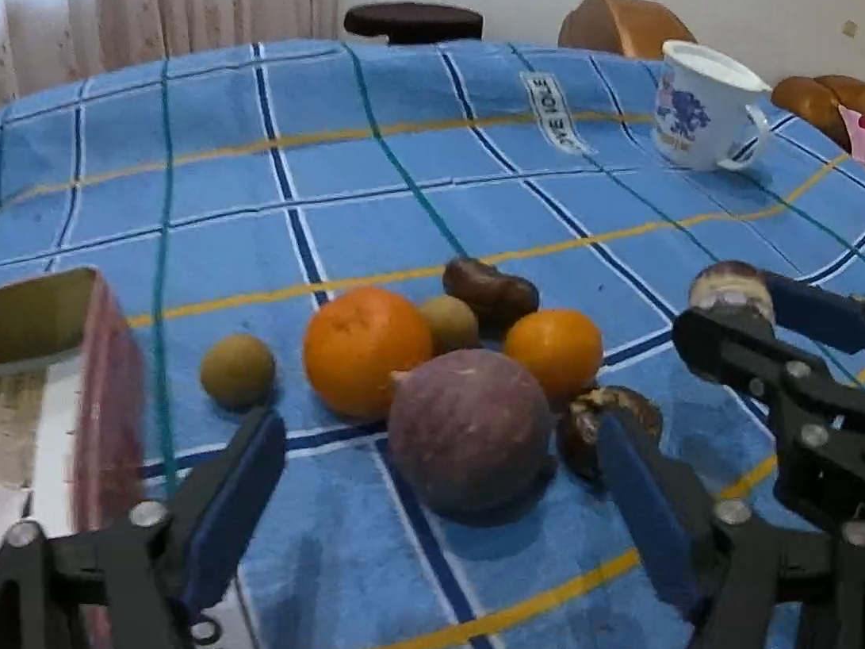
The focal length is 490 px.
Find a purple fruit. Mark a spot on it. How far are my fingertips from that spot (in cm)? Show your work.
Where the fingertips would meet: at (439, 412), depth ~ 13.1 cm
Purple fruit: at (468, 432), depth ~ 12.3 cm
Ahead = object depth - fingertip depth = 12.3 - 13.1 = -0.8 cm
Right of the fingertips ~ 0.8 cm
Down from the fingertips ~ 0.4 cm
Distance = sqrt(ahead**2 + right**2 + down**2) = sqrt((-0.8)**2 + 0.8**2 + 0.4**2) = 1.2 cm
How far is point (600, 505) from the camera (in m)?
0.15
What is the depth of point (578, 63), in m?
0.41
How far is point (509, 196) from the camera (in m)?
0.30
